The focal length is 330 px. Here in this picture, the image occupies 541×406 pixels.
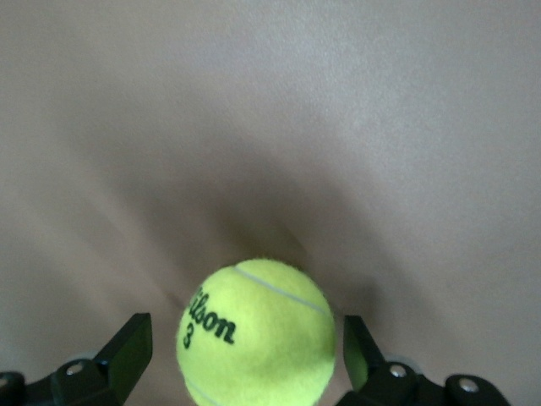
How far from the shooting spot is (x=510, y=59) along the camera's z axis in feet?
0.447

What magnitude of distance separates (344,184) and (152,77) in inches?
4.06

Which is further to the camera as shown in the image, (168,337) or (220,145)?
(168,337)

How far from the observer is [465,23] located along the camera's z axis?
0.135 meters

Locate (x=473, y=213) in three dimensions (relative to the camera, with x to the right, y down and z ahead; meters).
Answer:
(0.093, 0.004, 0.151)

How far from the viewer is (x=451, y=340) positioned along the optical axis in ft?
0.541

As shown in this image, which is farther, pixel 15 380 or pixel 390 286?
pixel 390 286

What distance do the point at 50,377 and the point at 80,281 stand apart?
0.081 m

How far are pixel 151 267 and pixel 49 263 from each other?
5.9 centimetres

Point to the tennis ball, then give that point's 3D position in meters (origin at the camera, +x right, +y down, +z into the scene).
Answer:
[258,334], at (-0.005, 0.048, 0.120)

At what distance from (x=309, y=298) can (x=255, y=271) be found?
2.5 cm

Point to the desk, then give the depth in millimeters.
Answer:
(338, 127), 149 millimeters

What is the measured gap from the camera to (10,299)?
18.7 cm

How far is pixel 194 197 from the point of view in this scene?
0.533 feet

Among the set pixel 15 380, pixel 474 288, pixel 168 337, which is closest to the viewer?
pixel 15 380

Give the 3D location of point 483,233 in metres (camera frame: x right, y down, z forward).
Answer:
(0.099, 0.013, 0.152)

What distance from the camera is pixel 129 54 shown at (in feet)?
0.496

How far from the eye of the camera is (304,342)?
0.124 metres

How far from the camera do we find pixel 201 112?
6.04 inches
